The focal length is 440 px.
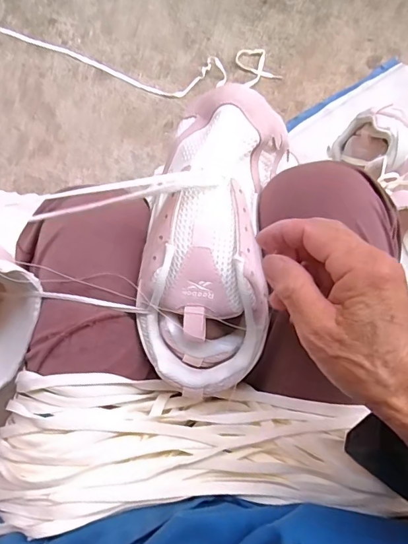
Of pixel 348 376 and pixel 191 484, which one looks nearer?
pixel 348 376

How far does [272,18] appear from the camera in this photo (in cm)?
95.1

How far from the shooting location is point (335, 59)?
0.930 meters

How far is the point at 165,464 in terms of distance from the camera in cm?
32.1

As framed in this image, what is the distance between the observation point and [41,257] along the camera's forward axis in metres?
0.367

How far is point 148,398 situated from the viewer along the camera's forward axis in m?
0.349

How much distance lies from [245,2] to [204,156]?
0.802 meters

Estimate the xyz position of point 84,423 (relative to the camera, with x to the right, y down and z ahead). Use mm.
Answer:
(-89, 113, 326)

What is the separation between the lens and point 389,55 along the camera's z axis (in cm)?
93.1

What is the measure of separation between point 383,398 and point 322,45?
917 mm

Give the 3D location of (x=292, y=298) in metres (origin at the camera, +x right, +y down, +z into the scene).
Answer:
(0.050, 0.015, 0.246)

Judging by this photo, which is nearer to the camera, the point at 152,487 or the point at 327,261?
the point at 327,261

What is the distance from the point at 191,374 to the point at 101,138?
2.187 feet

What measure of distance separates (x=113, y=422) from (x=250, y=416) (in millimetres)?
105

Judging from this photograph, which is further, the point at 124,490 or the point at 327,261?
the point at 124,490

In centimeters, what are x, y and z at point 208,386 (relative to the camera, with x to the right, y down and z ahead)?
(0.3, 8.6, 32.6)

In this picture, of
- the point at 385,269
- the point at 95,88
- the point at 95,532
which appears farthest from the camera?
the point at 95,88

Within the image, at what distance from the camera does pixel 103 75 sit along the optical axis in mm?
908

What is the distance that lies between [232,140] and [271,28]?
0.739 m

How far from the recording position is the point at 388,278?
22.6 centimetres

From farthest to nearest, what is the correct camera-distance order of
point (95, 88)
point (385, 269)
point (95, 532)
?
point (95, 88) > point (95, 532) > point (385, 269)

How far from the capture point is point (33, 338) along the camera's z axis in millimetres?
356

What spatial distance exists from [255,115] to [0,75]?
766 mm
